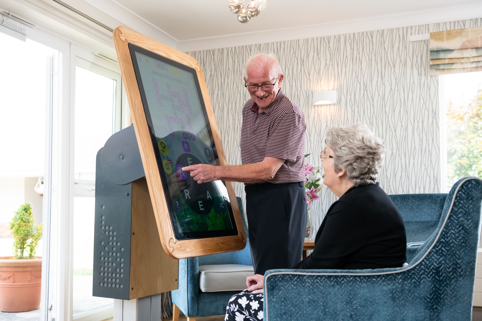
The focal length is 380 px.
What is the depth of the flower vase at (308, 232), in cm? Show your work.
Endpoints: (310, 224), (308, 240)
Actual size ≈ 12.1 cm
Apparent size = √((310 - 308)² + (240 - 224)²) = 16 px
Distance from the camera = focal length × actual size / apparent size = 380 × 12.1 / 16 = 287.4 cm
